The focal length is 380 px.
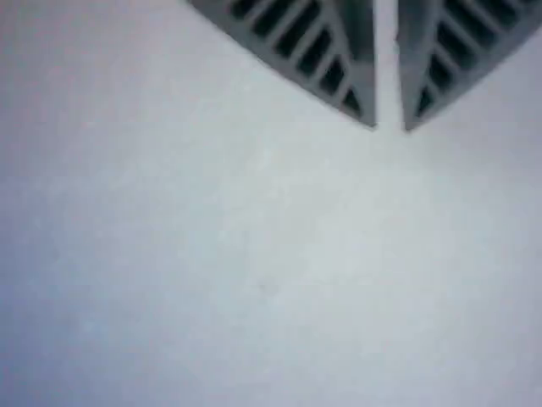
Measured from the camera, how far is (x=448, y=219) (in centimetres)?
17.2

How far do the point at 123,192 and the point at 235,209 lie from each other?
5.5cm

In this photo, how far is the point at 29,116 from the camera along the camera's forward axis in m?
0.200

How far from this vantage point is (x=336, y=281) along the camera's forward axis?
0.165 meters

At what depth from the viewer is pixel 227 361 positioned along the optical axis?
156 millimetres

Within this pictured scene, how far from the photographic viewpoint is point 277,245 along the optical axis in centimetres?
17.2

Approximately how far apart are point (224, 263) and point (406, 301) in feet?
0.260

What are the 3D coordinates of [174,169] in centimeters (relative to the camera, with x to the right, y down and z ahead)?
(-4.7, -1.7, 18.6)

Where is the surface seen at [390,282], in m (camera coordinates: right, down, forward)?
(0.051, 0.034, 0.164)

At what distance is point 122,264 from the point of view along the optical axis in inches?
6.76

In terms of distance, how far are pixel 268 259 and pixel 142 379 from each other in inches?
2.76

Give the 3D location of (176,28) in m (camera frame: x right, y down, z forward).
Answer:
(-0.052, -0.097, 0.213)

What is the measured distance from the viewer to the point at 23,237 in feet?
0.585

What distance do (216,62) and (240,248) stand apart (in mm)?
103

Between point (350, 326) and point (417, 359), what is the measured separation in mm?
28

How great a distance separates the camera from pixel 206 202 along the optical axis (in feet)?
0.590

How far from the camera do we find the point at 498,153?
181 mm

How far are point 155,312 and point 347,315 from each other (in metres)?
0.082
